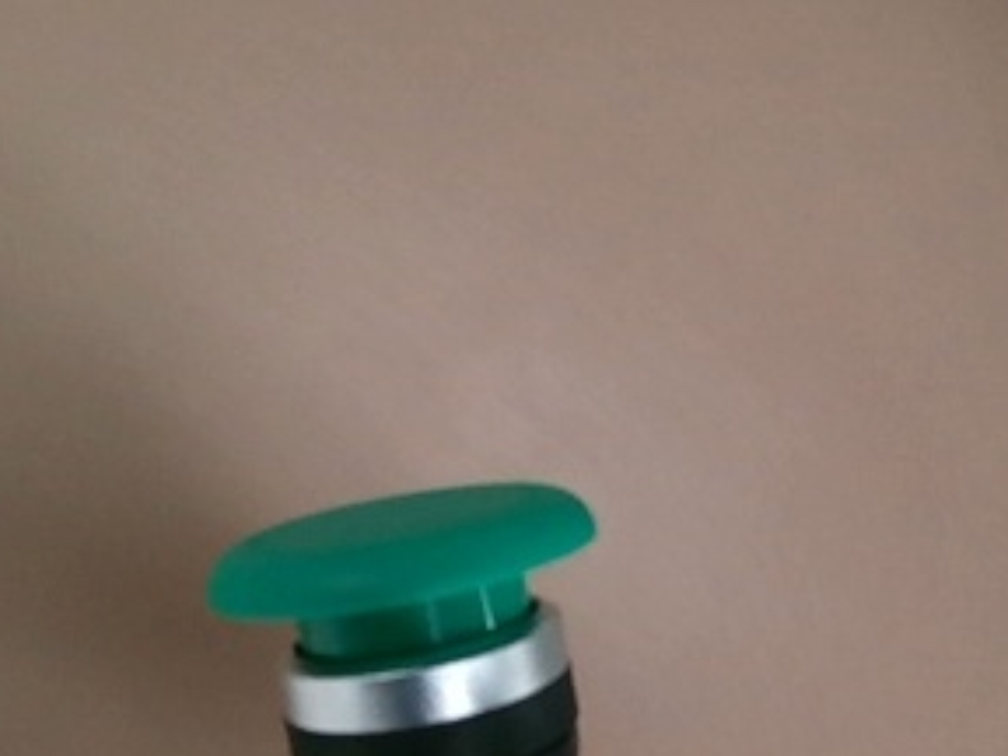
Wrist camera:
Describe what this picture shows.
A green mushroom-shaped push button with a silver ring and a black base stands out against a plain, brownish-beige background.

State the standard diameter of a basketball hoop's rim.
18 inches (about 46 cm).

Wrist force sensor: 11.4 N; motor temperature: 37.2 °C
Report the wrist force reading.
The wrist force sensor reads 11.4 N.

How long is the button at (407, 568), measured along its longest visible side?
0.035 m

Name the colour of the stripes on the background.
The background is plain, without stripes.

